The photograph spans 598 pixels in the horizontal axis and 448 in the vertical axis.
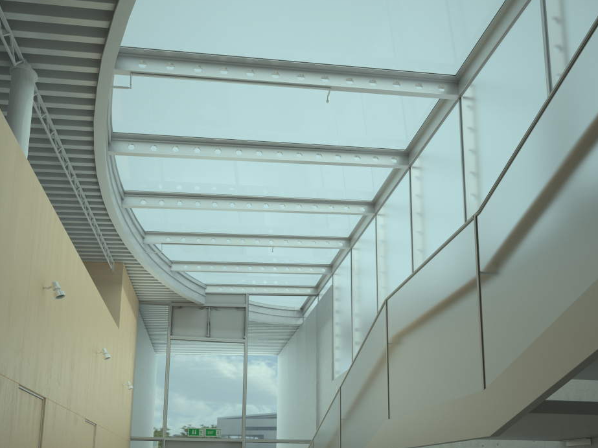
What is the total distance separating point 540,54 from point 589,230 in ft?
13.6

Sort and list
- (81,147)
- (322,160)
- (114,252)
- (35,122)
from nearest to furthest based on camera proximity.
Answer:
(35,122)
(81,147)
(322,160)
(114,252)

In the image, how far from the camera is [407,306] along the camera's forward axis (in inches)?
160

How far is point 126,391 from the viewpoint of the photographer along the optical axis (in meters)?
12.0

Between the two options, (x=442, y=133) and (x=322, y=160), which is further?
(x=322, y=160)

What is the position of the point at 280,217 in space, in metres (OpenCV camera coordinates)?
(-0.35, -0.10, 11.14)

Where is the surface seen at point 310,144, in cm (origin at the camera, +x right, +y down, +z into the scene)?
(18, -112, 887)

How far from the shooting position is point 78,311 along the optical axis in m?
7.51

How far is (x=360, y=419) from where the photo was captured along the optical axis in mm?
4857

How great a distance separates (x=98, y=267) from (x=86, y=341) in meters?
3.78

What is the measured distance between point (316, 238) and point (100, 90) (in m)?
6.31

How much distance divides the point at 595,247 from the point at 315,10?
5.01 meters

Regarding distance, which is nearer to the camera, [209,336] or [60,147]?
[60,147]

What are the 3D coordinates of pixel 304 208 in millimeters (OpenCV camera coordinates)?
(96, -256, 10473)

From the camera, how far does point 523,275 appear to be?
103 inches

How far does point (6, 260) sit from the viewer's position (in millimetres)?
4853

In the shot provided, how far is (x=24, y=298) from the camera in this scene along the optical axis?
17.3 feet

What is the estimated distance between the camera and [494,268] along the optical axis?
2909 mm

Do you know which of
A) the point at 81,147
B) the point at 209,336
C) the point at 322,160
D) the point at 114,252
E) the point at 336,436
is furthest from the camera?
the point at 209,336

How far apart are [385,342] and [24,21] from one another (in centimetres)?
451

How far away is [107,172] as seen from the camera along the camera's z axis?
8.35 meters

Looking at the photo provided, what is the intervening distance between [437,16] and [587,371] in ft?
16.8
